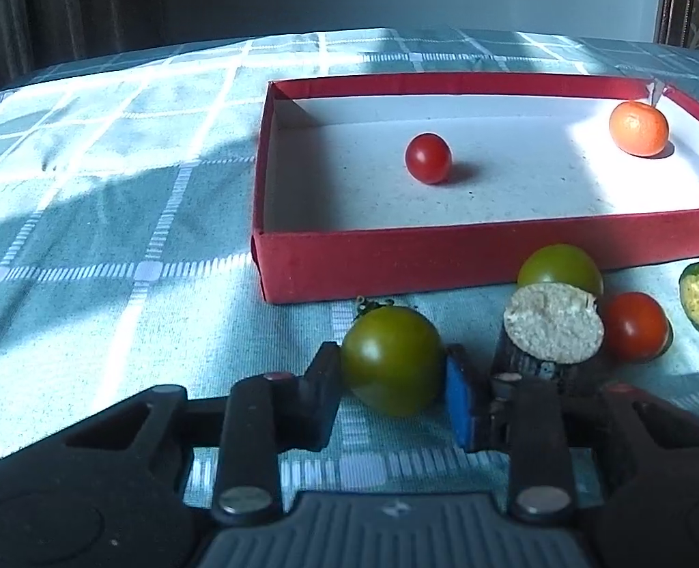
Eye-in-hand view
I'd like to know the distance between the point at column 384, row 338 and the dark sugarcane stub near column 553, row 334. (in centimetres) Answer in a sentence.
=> Going straight from the point at column 384, row 338 to the dark sugarcane stub near column 553, row 334 covers 5.4cm.
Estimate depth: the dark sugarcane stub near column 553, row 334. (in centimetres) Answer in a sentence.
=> The distance from the camera to the dark sugarcane stub near column 553, row 334 is 15.0cm.
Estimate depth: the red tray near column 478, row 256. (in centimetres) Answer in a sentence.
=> The estimated depth of the red tray near column 478, row 256 from the camera is 19.7cm.
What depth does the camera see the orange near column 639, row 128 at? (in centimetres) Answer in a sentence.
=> The camera sees the orange near column 639, row 128 at a depth of 29.2cm.
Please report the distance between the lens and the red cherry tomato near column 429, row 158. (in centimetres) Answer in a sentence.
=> The distance from the camera to the red cherry tomato near column 429, row 158 is 26.3cm.
